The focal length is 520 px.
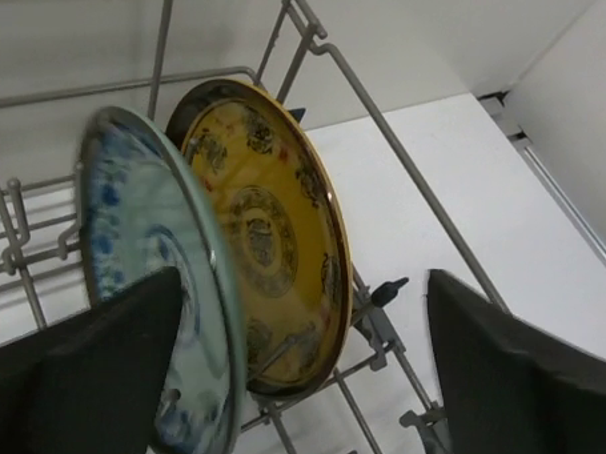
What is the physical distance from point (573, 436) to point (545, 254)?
0.437m

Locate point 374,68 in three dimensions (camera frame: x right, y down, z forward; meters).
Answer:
(0.056, -0.123, 0.402)

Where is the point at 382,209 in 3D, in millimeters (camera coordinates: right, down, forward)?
(65, -14, 423)

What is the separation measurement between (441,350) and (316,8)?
0.244 m

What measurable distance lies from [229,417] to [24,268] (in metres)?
0.167

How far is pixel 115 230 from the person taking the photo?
24.1cm

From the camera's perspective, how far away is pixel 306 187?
0.209 meters

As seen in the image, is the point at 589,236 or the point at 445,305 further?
the point at 589,236

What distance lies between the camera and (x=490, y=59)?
19.43 inches

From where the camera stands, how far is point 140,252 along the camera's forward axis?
0.752 ft

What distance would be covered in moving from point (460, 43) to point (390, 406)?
0.299 metres

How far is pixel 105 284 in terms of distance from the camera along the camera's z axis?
0.258m

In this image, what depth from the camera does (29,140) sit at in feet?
0.917

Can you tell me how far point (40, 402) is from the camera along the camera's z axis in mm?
78

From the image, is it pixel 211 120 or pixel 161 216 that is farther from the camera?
pixel 211 120

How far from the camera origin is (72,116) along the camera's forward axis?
11.12 inches

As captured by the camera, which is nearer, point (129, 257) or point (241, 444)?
point (129, 257)

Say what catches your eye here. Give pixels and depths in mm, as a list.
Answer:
- teal-blue patterned plate (144, 258): 229 mm
- yellow plate (271, 232): 242 mm
